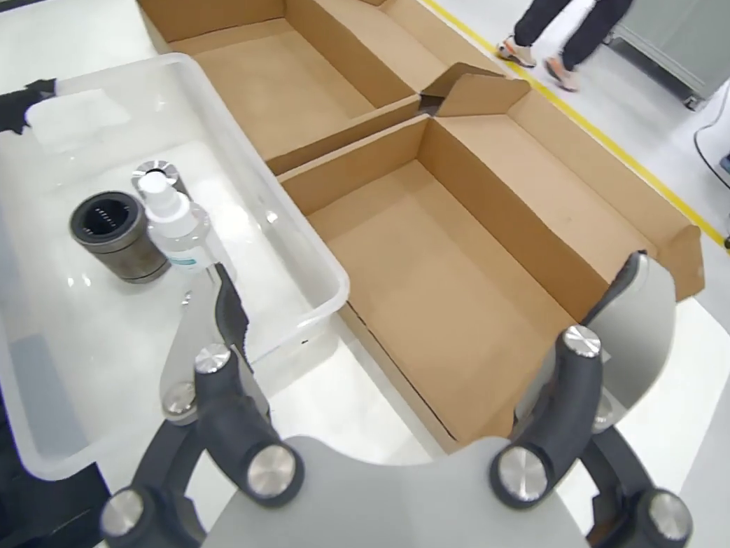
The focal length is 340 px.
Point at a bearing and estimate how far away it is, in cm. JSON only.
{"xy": [115, 237], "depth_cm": 24.2}
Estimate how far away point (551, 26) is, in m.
2.219
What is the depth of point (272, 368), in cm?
28.5
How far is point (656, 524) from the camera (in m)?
0.062
